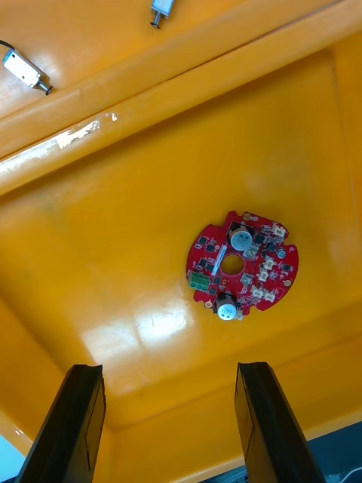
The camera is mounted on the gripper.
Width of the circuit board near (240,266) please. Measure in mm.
Something like 90 millimetres.
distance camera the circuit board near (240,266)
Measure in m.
About 0.247 metres from the camera.
